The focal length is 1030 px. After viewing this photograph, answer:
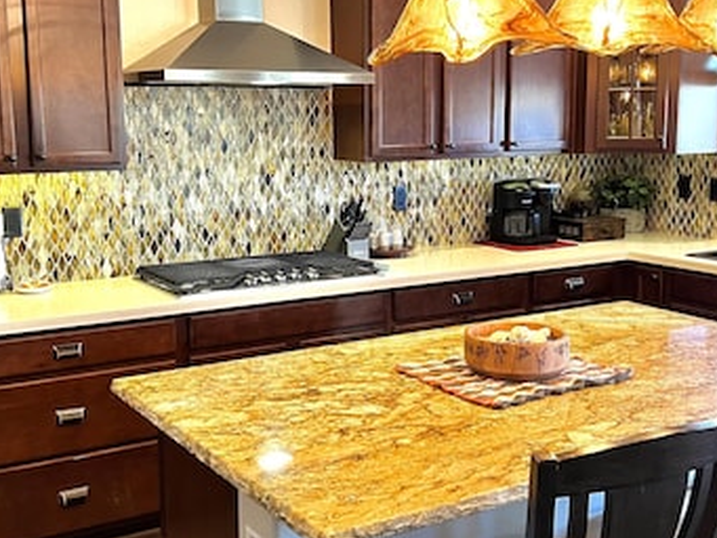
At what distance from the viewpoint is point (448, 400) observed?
8.09 ft

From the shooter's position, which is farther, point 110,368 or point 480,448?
point 110,368

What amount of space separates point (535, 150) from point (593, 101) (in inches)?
16.4

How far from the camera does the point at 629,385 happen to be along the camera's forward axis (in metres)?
2.57

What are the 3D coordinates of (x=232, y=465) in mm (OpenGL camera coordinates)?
(-248, -387, -2028)

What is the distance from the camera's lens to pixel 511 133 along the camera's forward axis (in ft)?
16.4

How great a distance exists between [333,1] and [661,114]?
67.3 inches

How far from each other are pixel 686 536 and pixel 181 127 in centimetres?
308

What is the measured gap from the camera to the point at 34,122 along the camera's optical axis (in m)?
3.76

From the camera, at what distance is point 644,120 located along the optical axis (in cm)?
514

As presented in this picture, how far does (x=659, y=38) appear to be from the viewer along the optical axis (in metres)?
2.32

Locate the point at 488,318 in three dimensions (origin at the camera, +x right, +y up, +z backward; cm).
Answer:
(59, -22, -462)

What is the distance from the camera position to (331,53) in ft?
15.2

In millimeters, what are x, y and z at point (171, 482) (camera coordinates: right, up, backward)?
(-472, -538, -2600)

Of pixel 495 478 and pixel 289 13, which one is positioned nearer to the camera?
pixel 495 478

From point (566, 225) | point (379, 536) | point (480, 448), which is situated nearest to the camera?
point (379, 536)

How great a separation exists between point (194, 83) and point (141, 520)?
1663 mm

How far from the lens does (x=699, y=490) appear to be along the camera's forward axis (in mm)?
1824

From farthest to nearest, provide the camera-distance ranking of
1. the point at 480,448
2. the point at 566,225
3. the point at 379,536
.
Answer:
the point at 566,225 > the point at 480,448 > the point at 379,536

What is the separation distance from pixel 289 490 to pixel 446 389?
0.74 metres

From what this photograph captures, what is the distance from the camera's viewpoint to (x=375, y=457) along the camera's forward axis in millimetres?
2076

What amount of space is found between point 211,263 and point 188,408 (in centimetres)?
206

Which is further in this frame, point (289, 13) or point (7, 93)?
point (289, 13)
